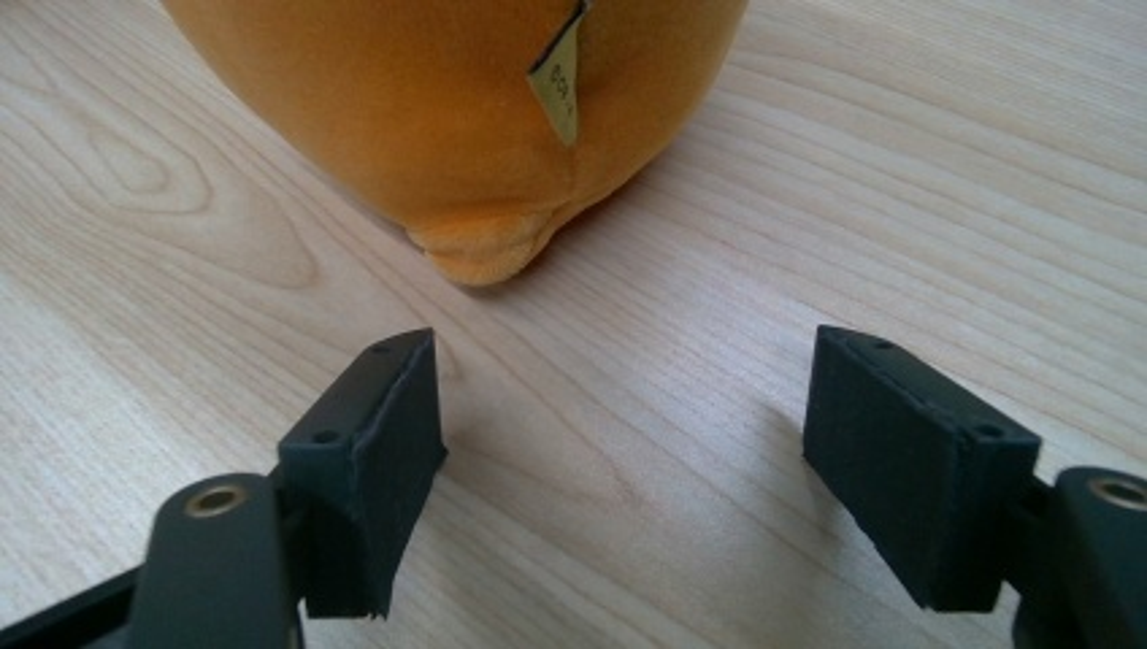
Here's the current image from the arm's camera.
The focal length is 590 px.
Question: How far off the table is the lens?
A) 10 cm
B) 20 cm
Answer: A) 10 cm

